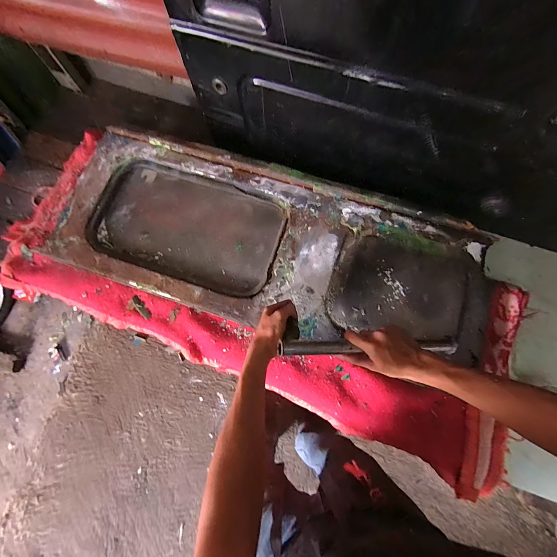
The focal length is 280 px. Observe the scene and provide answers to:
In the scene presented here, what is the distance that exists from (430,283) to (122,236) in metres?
0.726

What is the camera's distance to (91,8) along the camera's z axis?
2.051 feet

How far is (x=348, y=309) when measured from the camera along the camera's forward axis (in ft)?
2.042

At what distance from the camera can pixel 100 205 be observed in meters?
0.696

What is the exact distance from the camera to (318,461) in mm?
879

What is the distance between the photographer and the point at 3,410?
53.27 inches

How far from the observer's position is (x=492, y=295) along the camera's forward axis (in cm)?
62.9

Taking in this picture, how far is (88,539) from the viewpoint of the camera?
1110 millimetres

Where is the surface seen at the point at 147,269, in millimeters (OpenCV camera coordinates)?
(-297, -21, 645)

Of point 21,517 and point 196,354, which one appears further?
point 21,517

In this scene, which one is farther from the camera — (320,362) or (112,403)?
(112,403)

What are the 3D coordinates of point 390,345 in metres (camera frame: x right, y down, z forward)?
(0.181, 0.108, 0.458)

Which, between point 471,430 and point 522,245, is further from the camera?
point 522,245

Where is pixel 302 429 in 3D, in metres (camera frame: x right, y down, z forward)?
(0.098, 0.626, 1.176)

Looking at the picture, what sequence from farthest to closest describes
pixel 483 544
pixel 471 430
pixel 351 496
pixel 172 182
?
1. pixel 483 544
2. pixel 172 182
3. pixel 471 430
4. pixel 351 496

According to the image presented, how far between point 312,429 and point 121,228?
3.385ft

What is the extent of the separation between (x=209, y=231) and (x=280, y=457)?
1.016 meters

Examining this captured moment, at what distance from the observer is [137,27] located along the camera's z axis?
2.074ft

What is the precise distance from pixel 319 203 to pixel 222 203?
0.785 feet

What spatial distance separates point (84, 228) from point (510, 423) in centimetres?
88.6

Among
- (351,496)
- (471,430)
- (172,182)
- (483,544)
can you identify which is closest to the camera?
(351,496)

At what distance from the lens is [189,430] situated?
1226 mm

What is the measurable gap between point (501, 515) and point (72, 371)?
1.884 metres
